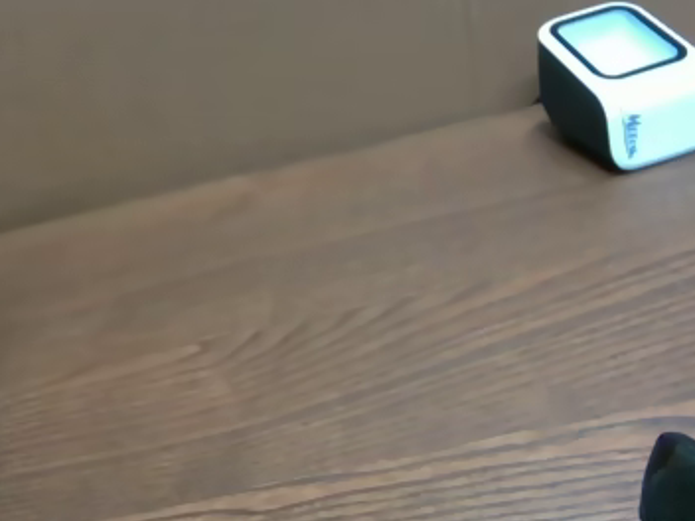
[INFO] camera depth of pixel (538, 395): 32.2 centimeters.
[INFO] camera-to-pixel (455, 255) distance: 43.5 centimeters.
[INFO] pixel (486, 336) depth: 36.4 centimeters.
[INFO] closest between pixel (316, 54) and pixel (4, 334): Pixel (4, 334).
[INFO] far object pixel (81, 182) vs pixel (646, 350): Pixel (81, 182).
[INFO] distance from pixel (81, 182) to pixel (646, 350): 52.6 centimeters.
